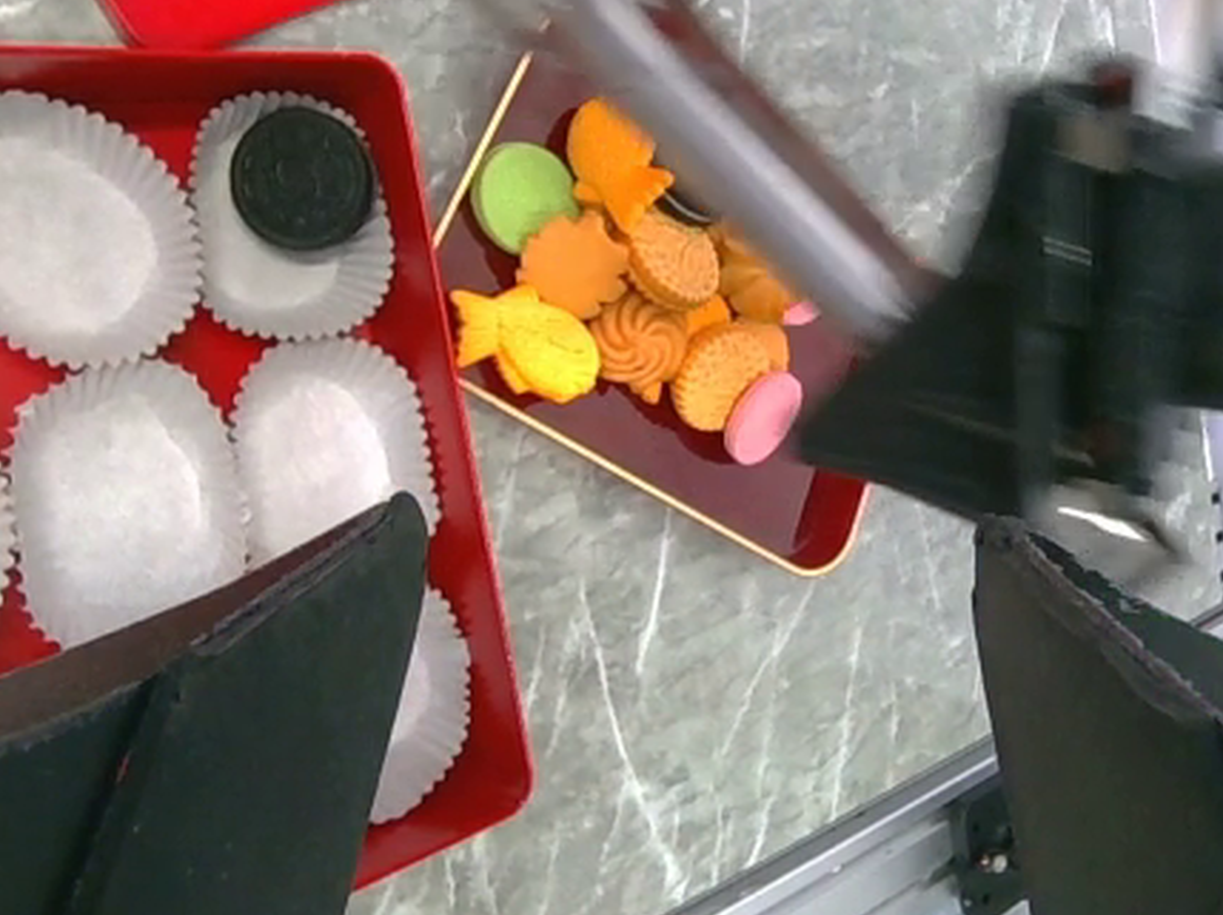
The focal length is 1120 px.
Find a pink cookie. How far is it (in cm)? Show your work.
Location: (759, 420)
Endpoints: (736, 457), (789, 376)
Size in the image = √((789 − 736)² + (457 − 376)²) = 97 px
Physical size ≈ 4.3 cm
Depth = focal length × physical size / size in the image = 1120 × 4.3 / 97 = 49.6 cm
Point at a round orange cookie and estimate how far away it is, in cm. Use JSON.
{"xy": [671, 257], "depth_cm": 44.4}
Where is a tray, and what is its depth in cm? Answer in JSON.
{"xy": [152, 92], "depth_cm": 32.9}
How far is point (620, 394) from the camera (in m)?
0.463
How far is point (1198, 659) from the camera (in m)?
0.094
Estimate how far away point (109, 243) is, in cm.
32.0
